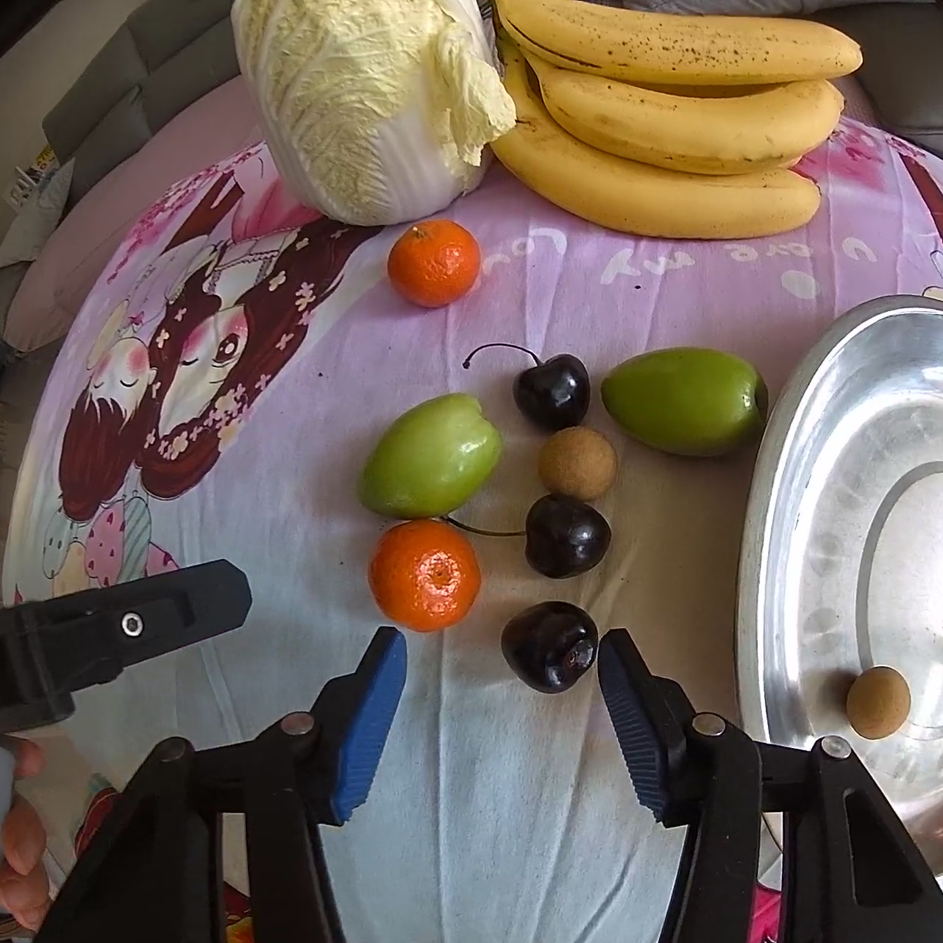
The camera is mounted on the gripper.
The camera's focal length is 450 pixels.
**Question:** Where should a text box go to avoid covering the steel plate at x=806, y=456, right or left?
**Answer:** left

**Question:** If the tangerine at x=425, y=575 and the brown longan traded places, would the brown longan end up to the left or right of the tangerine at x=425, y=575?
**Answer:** left

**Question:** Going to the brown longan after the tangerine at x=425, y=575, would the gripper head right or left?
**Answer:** right

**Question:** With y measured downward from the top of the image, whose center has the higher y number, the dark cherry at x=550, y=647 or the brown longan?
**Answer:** the dark cherry

